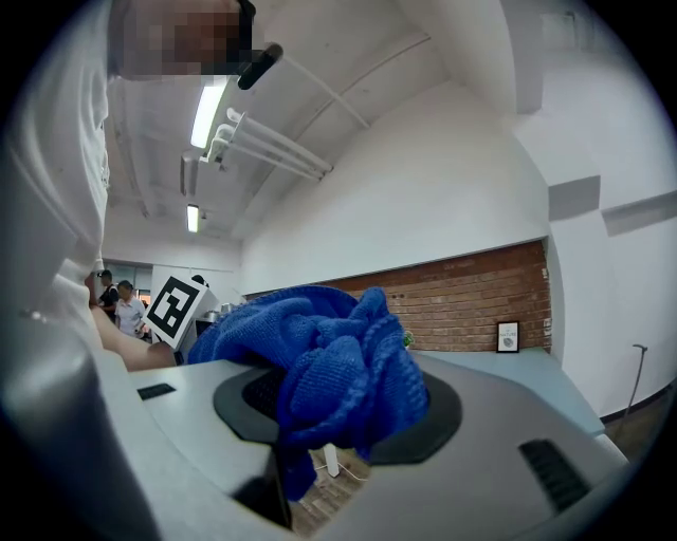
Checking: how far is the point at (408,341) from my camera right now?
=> 1.032 m
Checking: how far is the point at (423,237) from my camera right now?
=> 1.033 m
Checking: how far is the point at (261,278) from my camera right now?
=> 3.048 m
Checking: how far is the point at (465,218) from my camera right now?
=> 0.836 m
